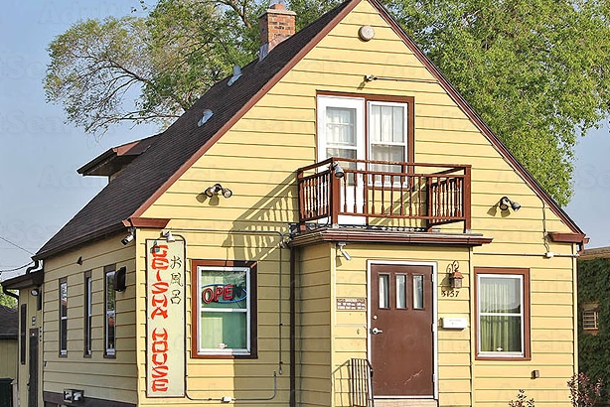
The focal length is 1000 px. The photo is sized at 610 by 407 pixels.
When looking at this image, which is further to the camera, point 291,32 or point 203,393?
point 291,32

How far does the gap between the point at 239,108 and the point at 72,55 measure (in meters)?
23.4

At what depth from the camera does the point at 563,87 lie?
95.5 ft

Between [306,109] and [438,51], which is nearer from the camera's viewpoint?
[306,109]

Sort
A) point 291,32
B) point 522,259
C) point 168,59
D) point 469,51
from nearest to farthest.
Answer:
point 522,259 → point 291,32 → point 469,51 → point 168,59

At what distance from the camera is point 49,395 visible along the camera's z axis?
2388cm

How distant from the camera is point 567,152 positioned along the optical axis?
105 feet

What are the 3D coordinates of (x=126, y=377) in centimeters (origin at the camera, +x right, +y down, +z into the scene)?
(-313, 306, 1757)

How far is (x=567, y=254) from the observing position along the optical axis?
19605mm

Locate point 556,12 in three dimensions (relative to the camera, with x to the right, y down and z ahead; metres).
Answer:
(7.70, -5.85, 30.52)

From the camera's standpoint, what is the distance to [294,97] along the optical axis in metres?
18.0

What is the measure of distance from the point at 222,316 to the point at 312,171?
3039 mm

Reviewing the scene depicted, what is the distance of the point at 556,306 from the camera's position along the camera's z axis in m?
19.4

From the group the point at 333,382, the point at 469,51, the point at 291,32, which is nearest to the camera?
the point at 333,382

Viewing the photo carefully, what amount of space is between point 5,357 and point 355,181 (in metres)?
20.6

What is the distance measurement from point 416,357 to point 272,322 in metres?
2.62

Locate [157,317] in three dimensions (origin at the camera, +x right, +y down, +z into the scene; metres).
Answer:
(-2.46, 1.90, 16.73)

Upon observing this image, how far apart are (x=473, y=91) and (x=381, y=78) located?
11.0 meters

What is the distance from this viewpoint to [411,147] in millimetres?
18654

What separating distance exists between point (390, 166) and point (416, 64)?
2.06m

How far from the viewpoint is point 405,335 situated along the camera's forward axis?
1693cm

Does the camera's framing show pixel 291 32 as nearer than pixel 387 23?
No

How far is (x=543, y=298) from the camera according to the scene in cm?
1929
